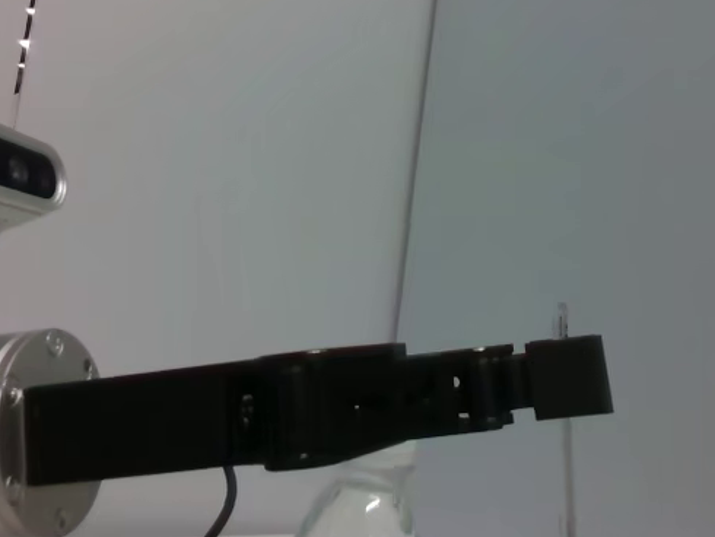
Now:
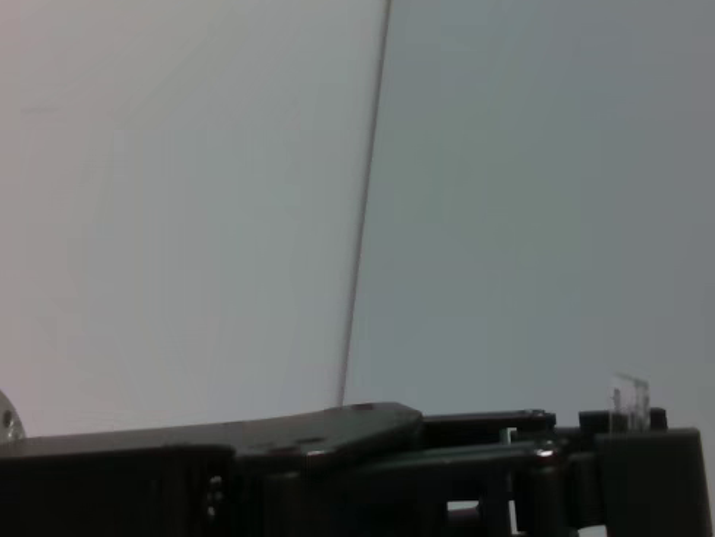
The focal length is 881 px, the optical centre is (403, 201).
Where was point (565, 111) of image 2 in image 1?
[599, 126]
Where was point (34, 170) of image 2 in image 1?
[103, 182]
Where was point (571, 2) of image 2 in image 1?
[605, 23]
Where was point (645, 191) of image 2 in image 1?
[676, 203]
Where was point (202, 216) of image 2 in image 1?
[256, 226]
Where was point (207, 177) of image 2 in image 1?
[261, 189]
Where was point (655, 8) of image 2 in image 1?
[685, 28]
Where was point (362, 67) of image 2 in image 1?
[407, 85]
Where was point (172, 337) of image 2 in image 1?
[228, 340]
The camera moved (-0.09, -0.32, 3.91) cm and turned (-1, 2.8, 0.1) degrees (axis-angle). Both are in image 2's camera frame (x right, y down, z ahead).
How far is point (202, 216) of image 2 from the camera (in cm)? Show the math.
In image 1: (256, 226)
Lens distortion: small
Without the rotation = (256, 226) rotated by (1, -2.8, -0.1) degrees = (211, 211)
Disparity in x = 211 - 202 = 9 px, too small to triangulate
Depth by eye ≈ 74.0 cm
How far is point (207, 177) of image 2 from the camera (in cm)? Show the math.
In image 1: (261, 189)
Lens distortion: small
Without the rotation = (261, 189) rotated by (1, -2.8, -0.1) degrees = (216, 174)
Disparity in x = 216 - 207 = 9 px, too small to triangulate
Depth by eye ≈ 74.3 cm
